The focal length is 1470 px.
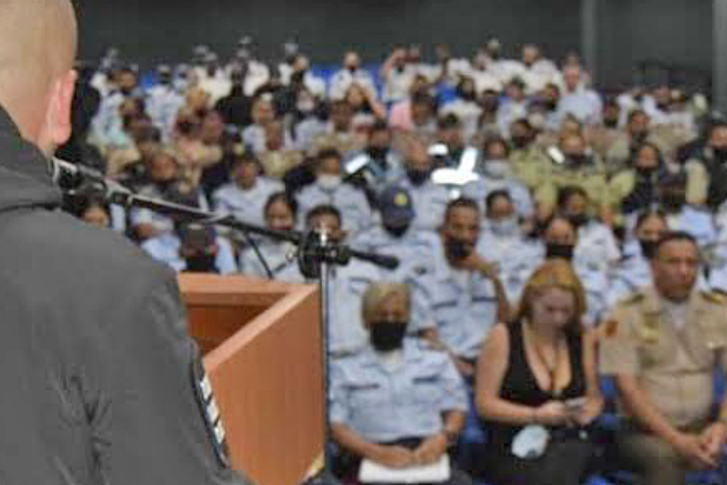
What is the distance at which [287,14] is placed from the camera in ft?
76.5

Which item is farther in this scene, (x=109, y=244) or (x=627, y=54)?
(x=627, y=54)

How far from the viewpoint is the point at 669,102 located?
14.8 m

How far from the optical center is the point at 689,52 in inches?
921

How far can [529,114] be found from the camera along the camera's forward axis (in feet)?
44.3

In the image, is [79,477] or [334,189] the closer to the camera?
[79,477]

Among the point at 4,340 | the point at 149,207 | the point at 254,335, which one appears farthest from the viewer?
the point at 149,207

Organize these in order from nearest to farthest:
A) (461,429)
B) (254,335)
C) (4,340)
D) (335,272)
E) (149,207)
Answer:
1. (4,340)
2. (254,335)
3. (149,207)
4. (461,429)
5. (335,272)

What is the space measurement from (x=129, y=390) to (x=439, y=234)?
619 centimetres

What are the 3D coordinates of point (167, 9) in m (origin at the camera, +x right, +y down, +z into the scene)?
(-3.06, -3.65, 23.29)

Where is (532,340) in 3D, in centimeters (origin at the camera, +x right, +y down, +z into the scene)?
(62, 36, 539)

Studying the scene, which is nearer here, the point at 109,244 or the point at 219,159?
the point at 109,244

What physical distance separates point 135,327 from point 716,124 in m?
10.8

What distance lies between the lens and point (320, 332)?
2.78 meters

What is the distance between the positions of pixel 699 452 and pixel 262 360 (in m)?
3.41

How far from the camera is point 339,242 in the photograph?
2.96m

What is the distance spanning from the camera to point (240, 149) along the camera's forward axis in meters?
9.71

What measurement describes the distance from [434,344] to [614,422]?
0.76 m

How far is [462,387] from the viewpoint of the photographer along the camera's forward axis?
210 inches

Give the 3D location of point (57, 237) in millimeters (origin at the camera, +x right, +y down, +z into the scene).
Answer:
(-257, -4, 1255)

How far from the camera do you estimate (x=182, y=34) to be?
23314 mm

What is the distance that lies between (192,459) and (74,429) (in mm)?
103

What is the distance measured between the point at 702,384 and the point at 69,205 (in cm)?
329
